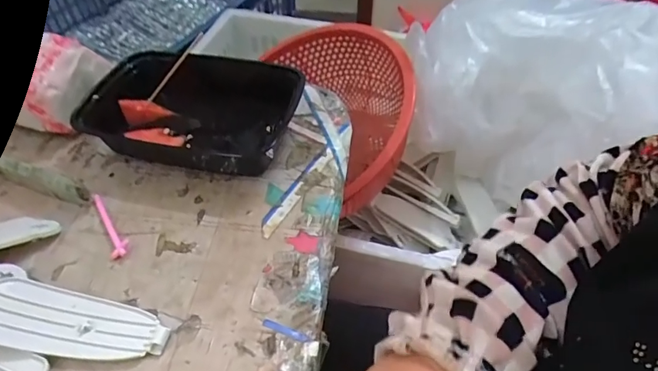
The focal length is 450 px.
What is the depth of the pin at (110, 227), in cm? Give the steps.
Opposite edges: (96, 193), (116, 259)
True span ≈ 6.2 cm
Apparent span = sqrt((116 - 96)^2 + (259 - 193)^2) = 69 px
Depth = focal length * true span / apparent span = 450 * 6.2 / 69 = 40.4 cm
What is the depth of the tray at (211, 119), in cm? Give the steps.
Opposite edges: (89, 92), (287, 125)
True span ≈ 21.5 cm
Apparent span = sqrt((287 - 89)^2 + (125 - 92)^2) = 201 px
Depth = focal length * true span / apparent span = 450 * 21.5 / 201 = 48.1 cm
